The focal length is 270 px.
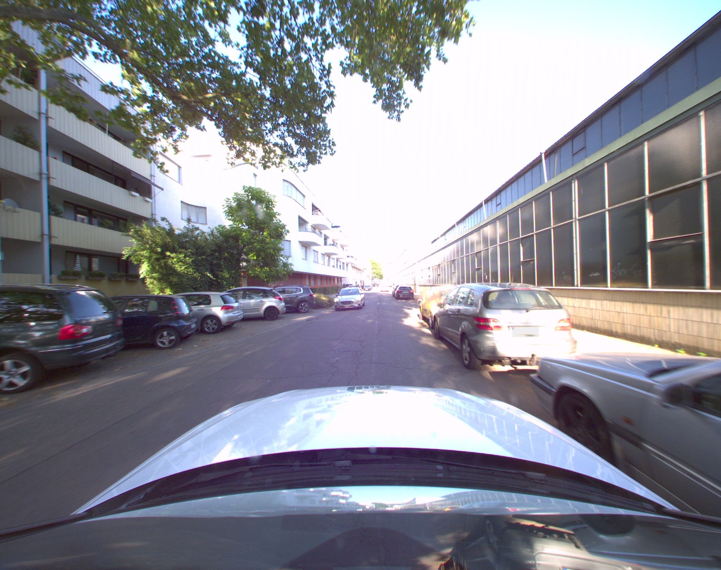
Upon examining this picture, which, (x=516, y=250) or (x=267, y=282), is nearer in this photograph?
(x=516, y=250)

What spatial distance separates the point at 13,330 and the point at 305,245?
2682 cm

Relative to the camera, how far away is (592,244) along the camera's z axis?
7.15 metres

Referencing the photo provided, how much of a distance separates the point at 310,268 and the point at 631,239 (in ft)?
95.8

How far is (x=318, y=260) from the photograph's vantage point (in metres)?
36.5

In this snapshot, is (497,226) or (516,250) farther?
(497,226)

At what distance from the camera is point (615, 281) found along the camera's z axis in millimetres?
6469

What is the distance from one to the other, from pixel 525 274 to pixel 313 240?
2265 cm

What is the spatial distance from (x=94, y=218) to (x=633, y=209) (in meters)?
27.4

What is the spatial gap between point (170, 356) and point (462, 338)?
7.08 m

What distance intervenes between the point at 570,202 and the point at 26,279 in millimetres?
21018

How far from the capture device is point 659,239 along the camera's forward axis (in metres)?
5.43

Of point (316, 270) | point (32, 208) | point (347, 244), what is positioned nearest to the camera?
point (32, 208)

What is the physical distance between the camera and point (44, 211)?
12464mm

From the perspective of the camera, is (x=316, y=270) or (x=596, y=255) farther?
(x=316, y=270)

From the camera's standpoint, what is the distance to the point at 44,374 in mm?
4591

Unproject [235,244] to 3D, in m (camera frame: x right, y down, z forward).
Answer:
(-8.94, -2.62, 18.52)

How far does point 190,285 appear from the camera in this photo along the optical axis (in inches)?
588

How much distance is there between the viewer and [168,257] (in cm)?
1397

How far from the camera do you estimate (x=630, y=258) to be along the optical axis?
19.9 feet

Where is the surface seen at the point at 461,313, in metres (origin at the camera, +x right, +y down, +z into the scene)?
(1.90, 0.59, 5.32)

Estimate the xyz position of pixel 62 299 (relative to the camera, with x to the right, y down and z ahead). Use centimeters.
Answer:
(-543, 28, 483)

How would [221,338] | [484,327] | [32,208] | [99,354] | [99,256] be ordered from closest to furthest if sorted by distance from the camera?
1. [484,327]
2. [99,354]
3. [221,338]
4. [32,208]
5. [99,256]
